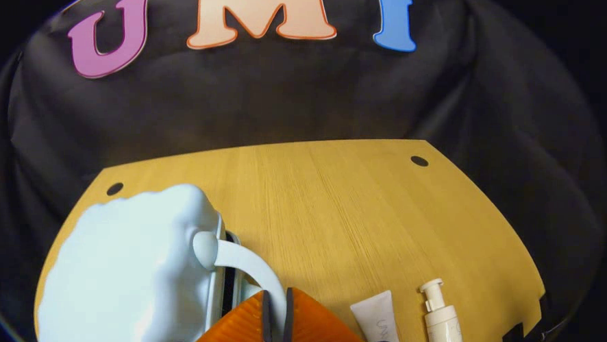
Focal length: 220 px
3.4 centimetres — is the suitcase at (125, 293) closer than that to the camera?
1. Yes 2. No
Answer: 2.
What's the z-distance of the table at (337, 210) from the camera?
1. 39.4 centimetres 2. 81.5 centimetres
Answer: 1.
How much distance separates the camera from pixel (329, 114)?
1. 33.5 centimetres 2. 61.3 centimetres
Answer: 2.
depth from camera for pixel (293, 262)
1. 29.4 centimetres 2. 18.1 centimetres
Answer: 1.
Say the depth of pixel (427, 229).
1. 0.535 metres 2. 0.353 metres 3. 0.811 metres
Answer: 2.
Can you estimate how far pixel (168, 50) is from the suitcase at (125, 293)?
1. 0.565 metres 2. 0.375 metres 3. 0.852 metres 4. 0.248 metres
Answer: 1.
